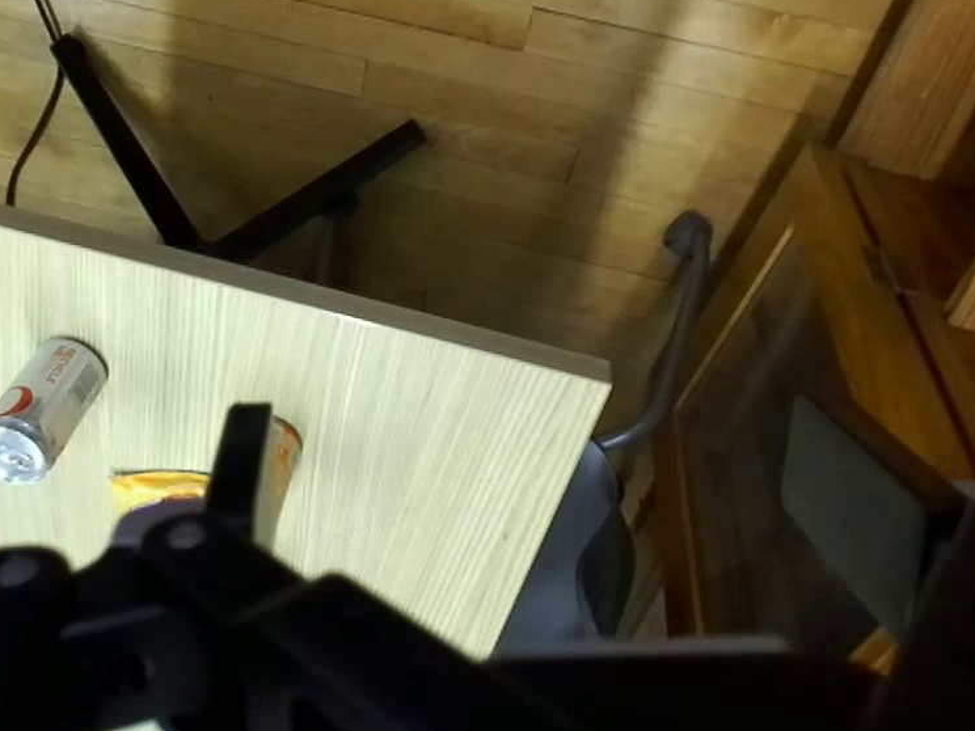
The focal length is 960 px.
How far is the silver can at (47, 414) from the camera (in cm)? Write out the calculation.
Physical size ≈ 5.2 cm
Opposite edges: (8, 388), (72, 431)
Size in pixels = √((72 - 8)² + (431 - 388)²) = 77 px
Distance from the camera = focal length · physical size / size in pixels = 960 · 5.2 / 77 = 64.8 cm
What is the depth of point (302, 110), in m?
1.262
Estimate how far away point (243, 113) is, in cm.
128.0
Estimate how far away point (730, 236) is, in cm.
125.6
